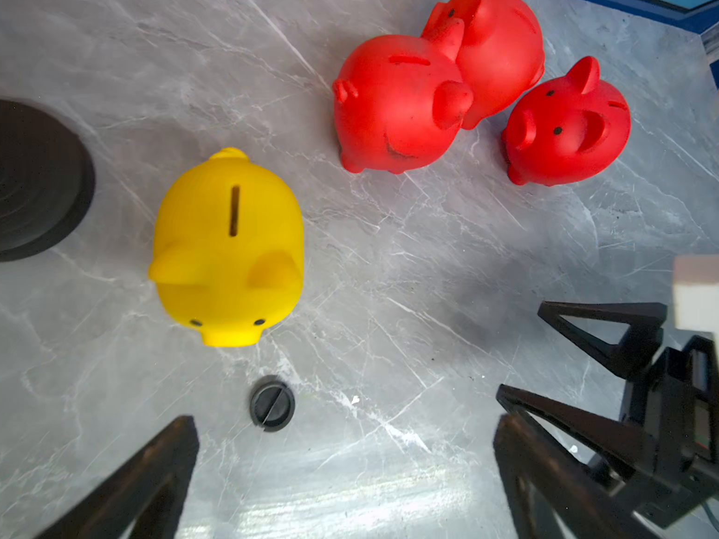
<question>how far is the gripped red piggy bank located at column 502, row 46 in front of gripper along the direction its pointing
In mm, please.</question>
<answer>269</answer>
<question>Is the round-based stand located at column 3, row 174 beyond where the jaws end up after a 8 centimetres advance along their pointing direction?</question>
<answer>yes</answer>
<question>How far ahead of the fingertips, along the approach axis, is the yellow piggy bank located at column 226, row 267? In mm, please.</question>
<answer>89</answer>
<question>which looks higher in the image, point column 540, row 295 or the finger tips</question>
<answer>point column 540, row 295</answer>
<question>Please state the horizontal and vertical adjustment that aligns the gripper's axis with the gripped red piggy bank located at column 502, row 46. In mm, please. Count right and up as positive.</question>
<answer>(+139, +119)</answer>
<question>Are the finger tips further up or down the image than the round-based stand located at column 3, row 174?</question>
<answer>down</answer>
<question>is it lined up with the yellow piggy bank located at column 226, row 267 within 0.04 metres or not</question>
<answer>no</answer>
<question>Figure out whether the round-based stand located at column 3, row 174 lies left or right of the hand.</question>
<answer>left</answer>
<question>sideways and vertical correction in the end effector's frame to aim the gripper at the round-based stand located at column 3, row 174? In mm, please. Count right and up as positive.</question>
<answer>(-242, +37)</answer>
